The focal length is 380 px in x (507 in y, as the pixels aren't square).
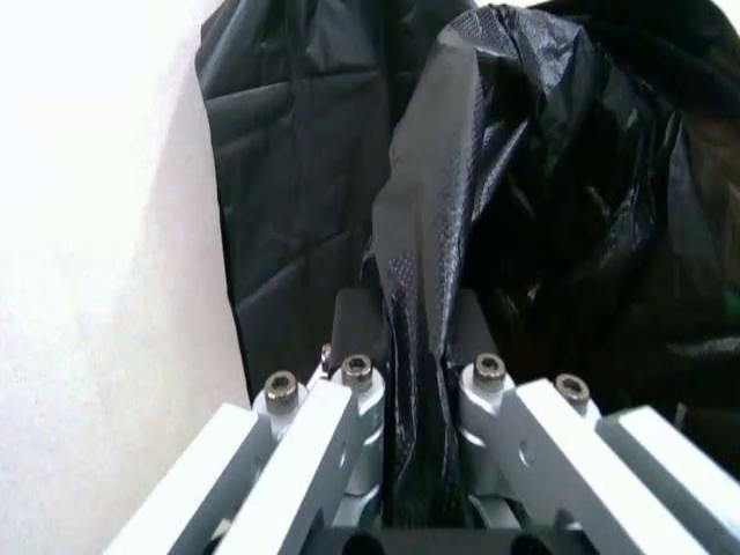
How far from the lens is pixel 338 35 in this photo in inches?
13.19

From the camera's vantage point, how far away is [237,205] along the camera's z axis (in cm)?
29.3

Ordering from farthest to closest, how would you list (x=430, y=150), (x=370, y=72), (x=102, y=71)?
(x=370, y=72)
(x=102, y=71)
(x=430, y=150)

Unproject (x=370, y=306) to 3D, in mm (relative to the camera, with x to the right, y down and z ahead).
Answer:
(1, 6, 112)

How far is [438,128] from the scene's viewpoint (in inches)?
4.66

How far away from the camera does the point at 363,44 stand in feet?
1.150

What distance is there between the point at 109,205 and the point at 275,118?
0.485 ft

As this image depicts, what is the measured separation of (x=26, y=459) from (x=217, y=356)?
17.2 centimetres

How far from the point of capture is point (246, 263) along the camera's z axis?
12.40 inches

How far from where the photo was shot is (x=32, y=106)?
26.7 centimetres

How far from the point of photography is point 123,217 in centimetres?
31.4

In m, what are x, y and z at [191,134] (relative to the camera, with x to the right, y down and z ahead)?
(-0.152, -0.095, 0.322)

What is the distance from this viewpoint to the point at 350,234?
0.410m

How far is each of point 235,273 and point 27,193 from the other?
0.158 metres

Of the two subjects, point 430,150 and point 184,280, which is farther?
point 184,280

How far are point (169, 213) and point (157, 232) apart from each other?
0.017 metres

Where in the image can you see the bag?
[463, 208]
